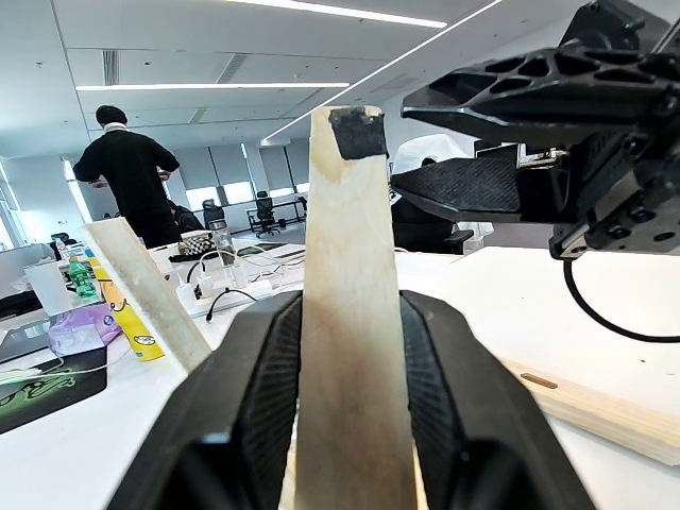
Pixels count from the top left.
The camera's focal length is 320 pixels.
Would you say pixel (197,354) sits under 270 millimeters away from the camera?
yep
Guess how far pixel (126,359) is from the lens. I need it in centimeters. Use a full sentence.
The distance between the lens and pixel (126,359) is 59.5 centimeters.
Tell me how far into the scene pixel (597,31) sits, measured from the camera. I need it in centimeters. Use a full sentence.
The z-distance from the camera to pixel (597,31) is 12.9 centimeters.
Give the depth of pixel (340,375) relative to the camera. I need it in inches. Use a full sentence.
The range from the camera to pixel (340,375) is 3.4 inches.
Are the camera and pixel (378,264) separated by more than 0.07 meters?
yep
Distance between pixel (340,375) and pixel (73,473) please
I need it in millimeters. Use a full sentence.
Going straight from pixel (340,375) to pixel (73,473) covers 409 millimeters.
